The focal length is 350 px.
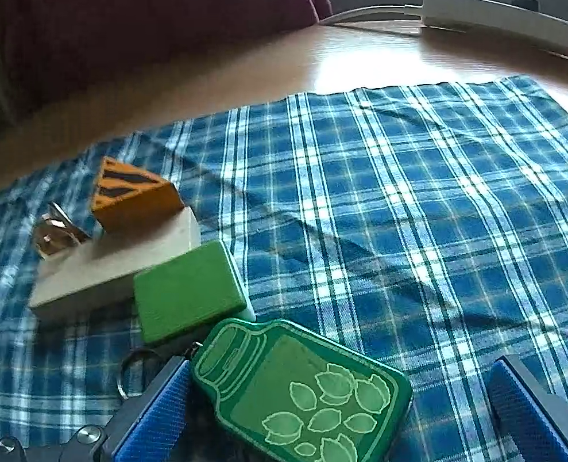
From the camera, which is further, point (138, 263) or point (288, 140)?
point (288, 140)

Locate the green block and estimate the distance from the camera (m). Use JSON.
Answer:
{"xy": [186, 289], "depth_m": 0.114}

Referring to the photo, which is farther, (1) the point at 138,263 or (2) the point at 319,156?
(2) the point at 319,156

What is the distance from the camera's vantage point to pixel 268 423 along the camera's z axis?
82 mm

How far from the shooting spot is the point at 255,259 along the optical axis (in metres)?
0.136

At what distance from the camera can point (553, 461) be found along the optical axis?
0.049 meters

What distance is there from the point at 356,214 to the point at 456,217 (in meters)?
0.042

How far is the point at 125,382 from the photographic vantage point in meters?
0.113

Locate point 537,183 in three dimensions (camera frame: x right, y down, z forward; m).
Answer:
(0.118, -0.024, 0.133)

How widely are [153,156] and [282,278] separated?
0.123 metres

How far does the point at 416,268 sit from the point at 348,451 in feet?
0.231

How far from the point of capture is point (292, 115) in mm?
199

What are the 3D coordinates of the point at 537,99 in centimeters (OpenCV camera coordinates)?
(16.2, -9.1, 17.5)

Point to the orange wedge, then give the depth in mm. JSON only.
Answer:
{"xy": [131, 194], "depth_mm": 140}

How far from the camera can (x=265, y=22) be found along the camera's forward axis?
0.314 meters

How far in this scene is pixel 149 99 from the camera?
0.866 feet

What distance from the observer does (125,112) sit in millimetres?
259

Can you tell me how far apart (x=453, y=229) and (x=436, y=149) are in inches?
2.08
